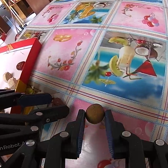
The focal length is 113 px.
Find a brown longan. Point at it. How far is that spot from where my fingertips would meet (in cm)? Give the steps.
Where the fingertips would meet: pixel (95, 114), depth ≈ 12.9 cm
Brown longan: pixel (95, 114), depth ≈ 11.3 cm
Forward = object depth - fingertip depth = 11.3 - 12.9 = -1.6 cm
Right of the fingertips ≈ 0.0 cm
Down from the fingertips ≈ -0.5 cm
Straight-line distance = sqrt(forward^2 + right^2 + down^2) = sqrt((-1.6)^2 + 0.0^2 + (-0.5)^2) = 1.7 cm
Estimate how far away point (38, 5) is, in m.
1.137
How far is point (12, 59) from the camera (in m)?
0.257
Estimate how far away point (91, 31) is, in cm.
22.6
